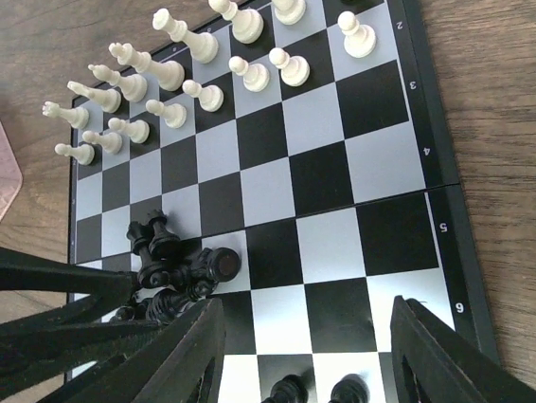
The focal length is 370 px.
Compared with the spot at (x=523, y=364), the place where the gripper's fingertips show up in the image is higher.
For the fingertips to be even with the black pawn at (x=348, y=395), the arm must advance 1.2 inches.
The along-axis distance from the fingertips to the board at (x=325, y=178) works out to 3.7 inches.
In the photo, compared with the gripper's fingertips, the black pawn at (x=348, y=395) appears lower.
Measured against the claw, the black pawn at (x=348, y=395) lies right.
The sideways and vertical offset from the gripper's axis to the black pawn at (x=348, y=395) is 0.7 inches to the right and 2.8 inches down.
